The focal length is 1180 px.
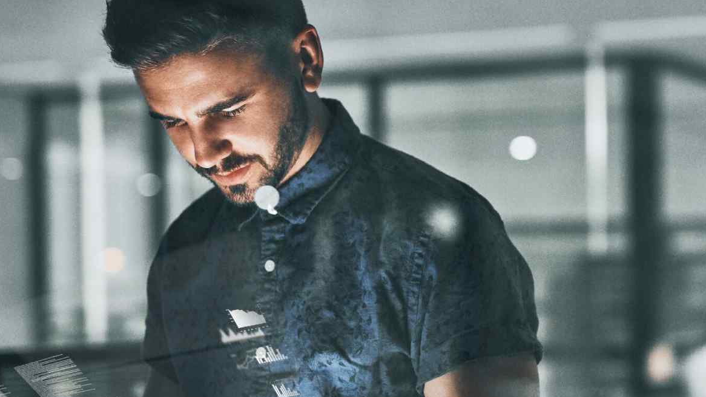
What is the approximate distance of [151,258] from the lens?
5.24ft

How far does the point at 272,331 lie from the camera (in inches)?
58.9

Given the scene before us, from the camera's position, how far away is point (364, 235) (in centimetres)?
147

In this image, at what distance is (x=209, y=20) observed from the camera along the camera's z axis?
154 centimetres

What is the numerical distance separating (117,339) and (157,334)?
0.06 metres

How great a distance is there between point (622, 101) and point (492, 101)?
17 centimetres

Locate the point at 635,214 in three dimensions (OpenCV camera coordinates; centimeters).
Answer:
(35, 2, 146)

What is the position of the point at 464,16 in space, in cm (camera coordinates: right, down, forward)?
(15, -24, 154)

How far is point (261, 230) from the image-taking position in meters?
1.51

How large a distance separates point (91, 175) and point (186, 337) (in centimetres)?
26

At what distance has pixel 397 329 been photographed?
56.8 inches

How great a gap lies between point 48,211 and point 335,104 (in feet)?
1.42

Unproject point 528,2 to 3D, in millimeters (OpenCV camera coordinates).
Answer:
(224, -250, 1515)

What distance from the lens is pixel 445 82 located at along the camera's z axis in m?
1.53

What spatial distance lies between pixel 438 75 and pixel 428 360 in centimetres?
37

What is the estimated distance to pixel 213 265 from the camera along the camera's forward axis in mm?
1552

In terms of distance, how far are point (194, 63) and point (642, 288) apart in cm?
63

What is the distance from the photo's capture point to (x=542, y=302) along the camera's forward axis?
4.80 ft
